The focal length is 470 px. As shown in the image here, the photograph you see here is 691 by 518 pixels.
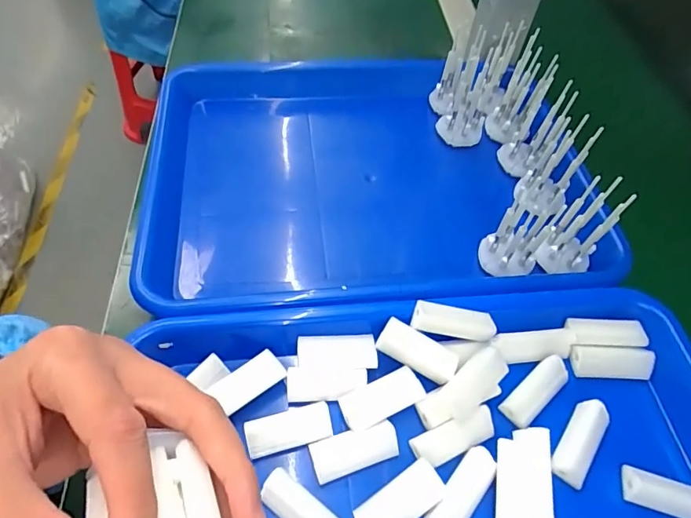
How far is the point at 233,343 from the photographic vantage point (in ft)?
0.899

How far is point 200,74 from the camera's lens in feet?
1.317

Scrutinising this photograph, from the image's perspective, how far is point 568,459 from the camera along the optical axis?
252mm

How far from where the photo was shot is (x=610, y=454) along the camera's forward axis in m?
0.261

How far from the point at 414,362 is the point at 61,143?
154.2 centimetres

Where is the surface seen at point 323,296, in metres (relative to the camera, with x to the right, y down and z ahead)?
(-0.013, 0.023, 0.284)

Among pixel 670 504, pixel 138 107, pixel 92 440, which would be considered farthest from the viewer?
pixel 138 107

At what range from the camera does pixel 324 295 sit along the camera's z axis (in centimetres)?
28.5

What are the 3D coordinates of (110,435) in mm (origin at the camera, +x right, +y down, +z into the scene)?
(-72, 54, 144)

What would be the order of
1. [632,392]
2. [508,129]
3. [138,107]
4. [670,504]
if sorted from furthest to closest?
1. [138,107]
2. [508,129]
3. [632,392]
4. [670,504]

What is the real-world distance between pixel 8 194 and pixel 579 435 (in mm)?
1322

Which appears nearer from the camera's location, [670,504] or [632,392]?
[670,504]

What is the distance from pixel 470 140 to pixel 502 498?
27.8 centimetres

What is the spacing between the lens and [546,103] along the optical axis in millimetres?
363

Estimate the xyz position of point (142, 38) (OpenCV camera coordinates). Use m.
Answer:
(-0.487, -0.528, 1.124)

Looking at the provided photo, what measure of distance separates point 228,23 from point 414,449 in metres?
0.460

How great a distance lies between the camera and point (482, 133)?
403mm

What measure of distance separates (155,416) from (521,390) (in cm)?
20.1

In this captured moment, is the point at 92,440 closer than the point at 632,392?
Yes

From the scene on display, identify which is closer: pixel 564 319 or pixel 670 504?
pixel 670 504

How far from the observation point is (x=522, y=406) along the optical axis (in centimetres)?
26.6

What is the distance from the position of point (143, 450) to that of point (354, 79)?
364mm

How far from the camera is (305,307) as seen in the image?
0.906 ft
